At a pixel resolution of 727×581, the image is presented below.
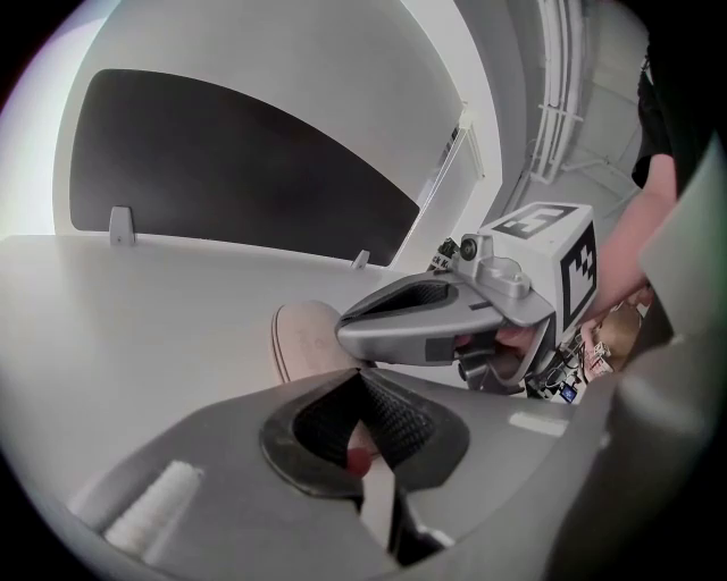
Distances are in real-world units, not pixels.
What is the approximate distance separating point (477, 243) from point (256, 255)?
343mm

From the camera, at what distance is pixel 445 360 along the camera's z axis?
3.77 inches

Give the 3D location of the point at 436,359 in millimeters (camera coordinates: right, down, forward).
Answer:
(45, 43, 96)

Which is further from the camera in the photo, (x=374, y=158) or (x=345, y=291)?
(x=374, y=158)

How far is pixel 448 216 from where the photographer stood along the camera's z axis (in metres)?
1.24

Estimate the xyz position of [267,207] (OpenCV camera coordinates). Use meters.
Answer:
(-0.167, -0.144, 0.260)

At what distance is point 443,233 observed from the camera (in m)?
1.36

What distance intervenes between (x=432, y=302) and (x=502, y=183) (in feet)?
6.34

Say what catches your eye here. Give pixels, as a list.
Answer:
- glasses case (298, 342)

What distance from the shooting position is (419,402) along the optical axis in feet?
0.21

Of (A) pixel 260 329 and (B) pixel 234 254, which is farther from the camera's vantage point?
(B) pixel 234 254

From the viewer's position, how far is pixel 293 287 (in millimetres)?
277

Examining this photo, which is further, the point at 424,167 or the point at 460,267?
the point at 424,167

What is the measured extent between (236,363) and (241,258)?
206 mm

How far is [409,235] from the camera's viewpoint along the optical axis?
1020 millimetres

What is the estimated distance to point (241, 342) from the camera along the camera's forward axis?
0.505 feet

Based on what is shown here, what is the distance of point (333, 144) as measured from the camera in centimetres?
25.3

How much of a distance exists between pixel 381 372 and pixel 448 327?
0.161 feet
